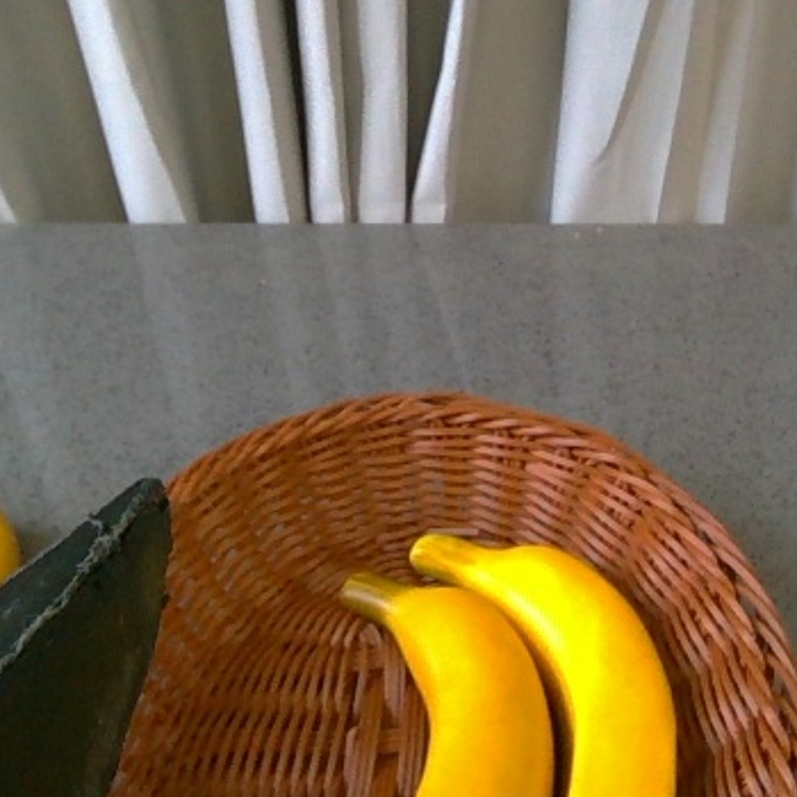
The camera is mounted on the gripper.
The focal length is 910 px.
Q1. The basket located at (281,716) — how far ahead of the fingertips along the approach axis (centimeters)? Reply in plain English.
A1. Looks like 13.0 cm.

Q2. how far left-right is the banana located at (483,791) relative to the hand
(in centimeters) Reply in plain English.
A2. About 0.5 cm left, I think.

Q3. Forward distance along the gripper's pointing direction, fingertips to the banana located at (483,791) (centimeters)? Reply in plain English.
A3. Estimated 7.5 cm.

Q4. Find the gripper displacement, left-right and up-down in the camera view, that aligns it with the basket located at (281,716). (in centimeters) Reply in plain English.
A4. I'd say 7.7 cm left and 21.9 cm down.

